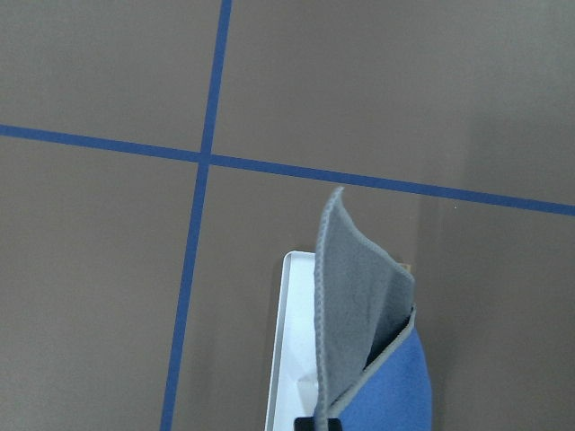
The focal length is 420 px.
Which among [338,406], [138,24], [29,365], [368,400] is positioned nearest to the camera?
[338,406]

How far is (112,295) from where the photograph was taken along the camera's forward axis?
380 millimetres

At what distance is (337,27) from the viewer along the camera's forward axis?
1.334 feet

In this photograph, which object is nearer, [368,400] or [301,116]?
[368,400]

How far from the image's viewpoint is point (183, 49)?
0.398m

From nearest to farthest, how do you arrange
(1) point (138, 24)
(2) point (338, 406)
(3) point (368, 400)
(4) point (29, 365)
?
1. (2) point (338, 406)
2. (3) point (368, 400)
3. (4) point (29, 365)
4. (1) point (138, 24)

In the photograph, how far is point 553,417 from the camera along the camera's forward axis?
392 millimetres

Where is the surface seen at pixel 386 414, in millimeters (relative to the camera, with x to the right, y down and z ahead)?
(54, 107, 228)

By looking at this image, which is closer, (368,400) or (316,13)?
(368,400)

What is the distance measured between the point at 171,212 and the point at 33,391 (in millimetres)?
201

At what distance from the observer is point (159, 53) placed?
0.397 meters

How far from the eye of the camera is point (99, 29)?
0.395m

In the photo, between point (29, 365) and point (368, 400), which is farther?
point (29, 365)

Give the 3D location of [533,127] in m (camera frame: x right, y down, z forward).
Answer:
(0.241, -0.089, 0.410)

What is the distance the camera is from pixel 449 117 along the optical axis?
1.332 ft

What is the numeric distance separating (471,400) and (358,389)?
25.2cm

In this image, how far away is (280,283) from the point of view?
387mm

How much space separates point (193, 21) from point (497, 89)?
303 millimetres

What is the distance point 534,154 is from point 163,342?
0.395 meters

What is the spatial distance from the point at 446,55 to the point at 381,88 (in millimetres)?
74

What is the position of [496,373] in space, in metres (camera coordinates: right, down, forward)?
(0.196, 0.146, 0.393)

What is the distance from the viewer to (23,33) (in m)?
0.392

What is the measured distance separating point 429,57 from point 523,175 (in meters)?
0.147
